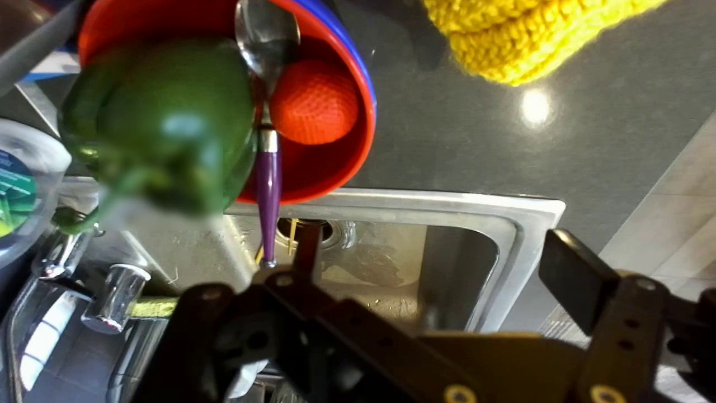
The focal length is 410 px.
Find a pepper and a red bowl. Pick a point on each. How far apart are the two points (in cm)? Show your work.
Pepper: at (158, 111), depth ~ 16.2 cm
Red bowl: at (123, 21), depth ~ 17.6 cm
Gap in the image plane ~ 4.7 cm
Depth gap = 17.6 - 16.2 = 1.4 cm
Distance = sqrt(gap in the image plane**2 + depth gap**2) = sqrt(4.7**2 + 1.4**2) = 4.9 cm
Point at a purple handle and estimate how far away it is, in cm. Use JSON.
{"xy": [269, 157], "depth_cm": 23.0}
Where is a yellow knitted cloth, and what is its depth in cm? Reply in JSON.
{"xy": [513, 37], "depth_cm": 16.5}
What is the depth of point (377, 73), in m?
0.235
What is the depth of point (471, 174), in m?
0.296
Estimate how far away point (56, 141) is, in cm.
31.5
